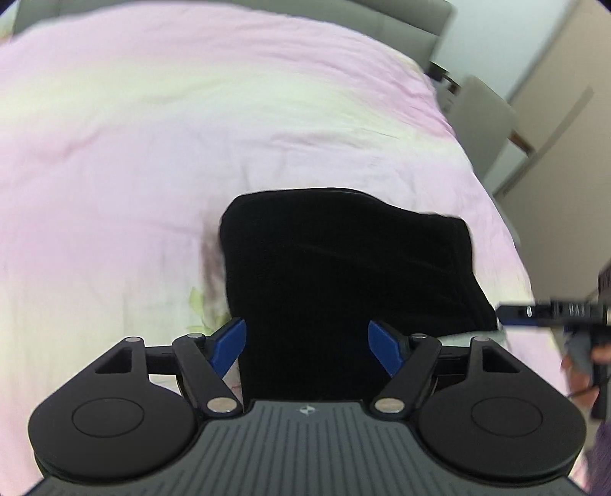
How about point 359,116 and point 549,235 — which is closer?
point 359,116

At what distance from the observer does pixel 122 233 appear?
0.853 feet

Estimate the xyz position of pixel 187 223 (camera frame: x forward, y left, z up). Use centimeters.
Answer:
(29.5, 13.1, 3.3)

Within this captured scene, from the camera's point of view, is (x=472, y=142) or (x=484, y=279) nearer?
(x=484, y=279)

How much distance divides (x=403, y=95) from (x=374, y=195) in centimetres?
52.7

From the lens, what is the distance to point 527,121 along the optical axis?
1168 millimetres

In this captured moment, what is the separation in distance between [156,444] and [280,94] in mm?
582

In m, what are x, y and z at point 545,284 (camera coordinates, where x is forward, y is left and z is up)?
(1.132, -1.314, -0.174)

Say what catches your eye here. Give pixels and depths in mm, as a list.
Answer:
- grey chair (485, 125): 938 mm
- pink bed sheet (153, 153): 338 mm
- grey padded headboard (401, 34): 849 mm

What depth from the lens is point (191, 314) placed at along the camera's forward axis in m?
0.239

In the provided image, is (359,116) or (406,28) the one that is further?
(406,28)

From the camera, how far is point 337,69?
63.2 centimetres

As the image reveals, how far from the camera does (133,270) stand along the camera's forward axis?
0.244 metres

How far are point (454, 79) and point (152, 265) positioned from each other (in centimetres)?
163.4

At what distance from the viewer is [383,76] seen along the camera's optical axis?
2.357 ft

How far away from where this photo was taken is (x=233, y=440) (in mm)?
48

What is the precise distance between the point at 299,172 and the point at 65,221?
1.067 ft

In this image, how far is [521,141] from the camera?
3.767ft
